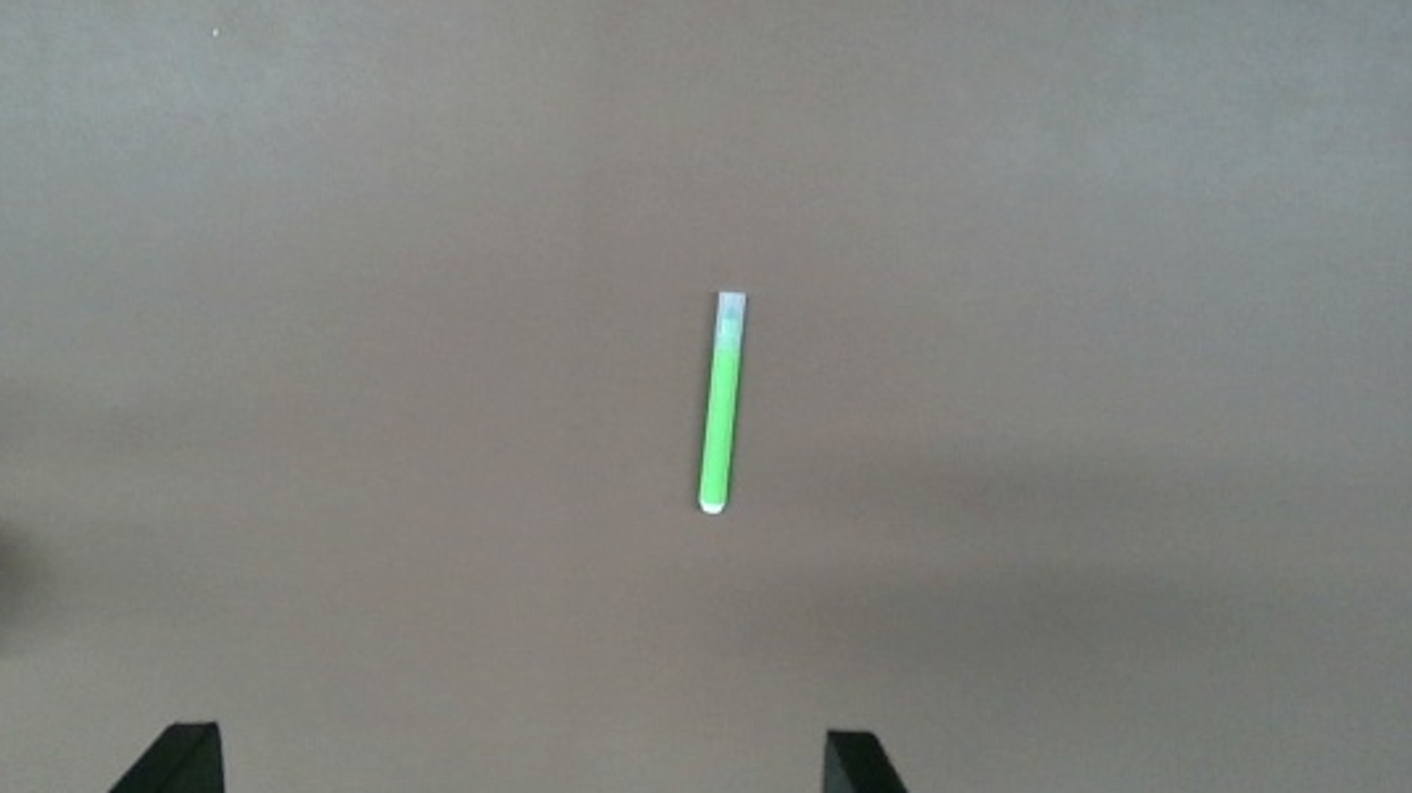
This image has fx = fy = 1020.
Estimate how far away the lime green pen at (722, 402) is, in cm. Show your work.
Actual span ≈ 13.0 cm
Opposite edges: (711, 513), (734, 292)
Apparent span = √((734 - 711)² + (513 - 292)²) = 222 px
Distance from the camera = focal length × actual span / apparent span = 1020 × 13.0 / 222 = 59.7 cm
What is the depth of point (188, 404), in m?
0.605
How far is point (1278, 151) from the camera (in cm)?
57.4
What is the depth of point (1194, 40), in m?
0.564
